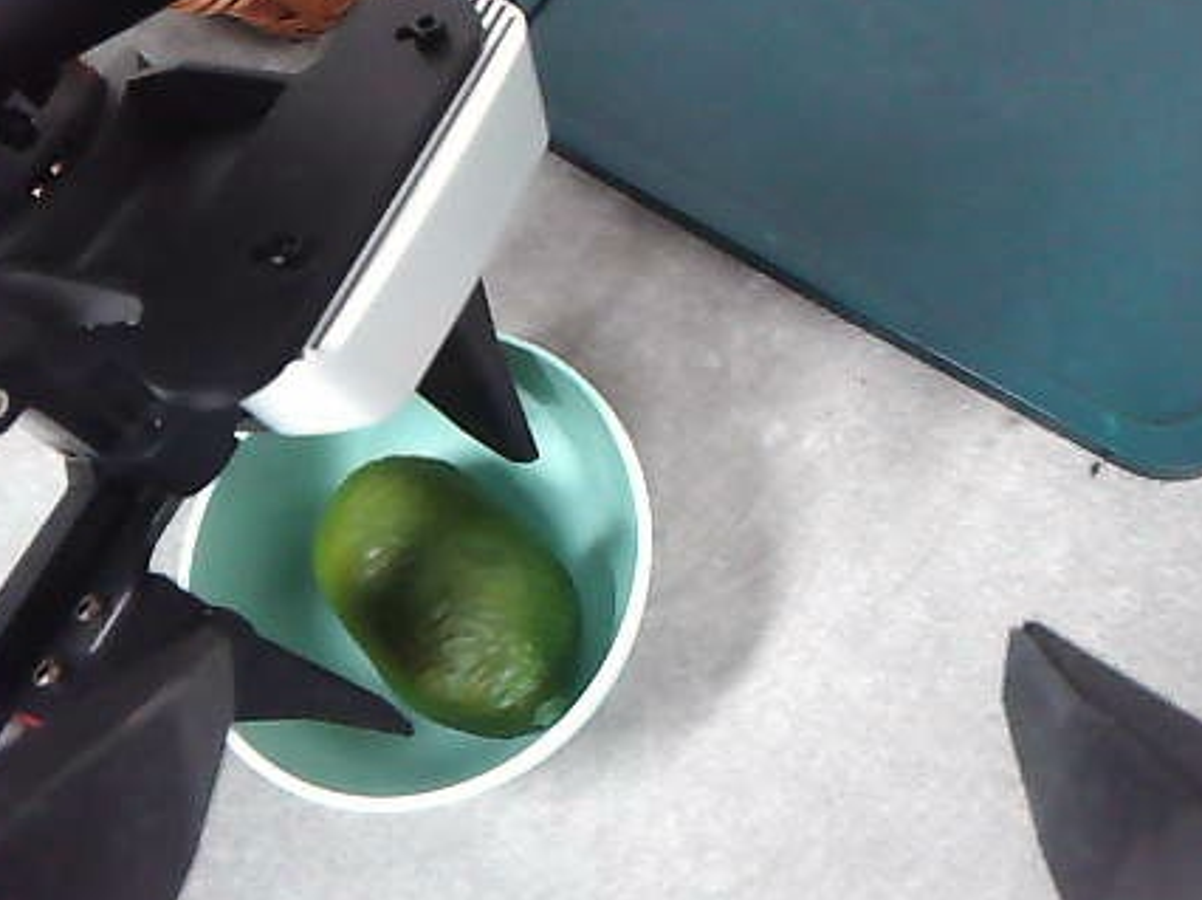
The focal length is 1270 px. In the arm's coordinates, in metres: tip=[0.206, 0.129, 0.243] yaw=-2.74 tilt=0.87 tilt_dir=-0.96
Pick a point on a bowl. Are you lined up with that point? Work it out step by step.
Bowl: at (619, 497)
Going straight down, the gripper lands at: (824, 886)
Offset right in the image ~ -0.043 m
Offset up in the image ~ 0.090 m
Image right, in the arm's axes = (cos(yaw), sin(yaw)) = (cos(-2.74), sin(-2.74)) = (-0.920, -0.391)
Image up, in the arm's axes = (-sin(yaw), cos(yaw)) = (0.391, -0.920)
Move = offset right * image right + offset up * image up = -0.043 * (-0.920, -0.391) + 0.090 * (0.391, -0.920) = (0.075, -0.066) m
Target = tip + move = (0.206, 0.129) + (0.075, -0.066) = (0.281, 0.063) m
Distance to move = sqrt(0.075**2 + (-0.066)**2) = 0.100 m
Lined up (within 0.02 m)? 0.100 >= 0.02, so no
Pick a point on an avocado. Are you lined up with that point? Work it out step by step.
Avocado: at (452, 593)
Going straight down, the gripper lands at: (824, 886)
Offset right in the image ~ -0.080 m
Offset up in the image ~ 0.061 m
Image right, in the arm's axes = (cos(yaw), sin(yaw)) = (cos(-2.74), sin(-2.74)) = (-0.920, -0.391)
Image up, in the arm's axes = (-sin(yaw), cos(yaw)) = (0.391, -0.920)
Move = offset right * image right + offset up * image up = -0.080 * (-0.920, -0.391) + 0.061 * (0.391, -0.920) = (0.097, -0.025) m
Target = tip + move = (0.206, 0.129) + (0.097, -0.025) = (0.303, 0.104) m
Distance to move = sqrt(0.097**2 + (-0.025)**2) = 0.100 m
Lined up (within 0.02 m)? 0.100 >= 0.02, so no
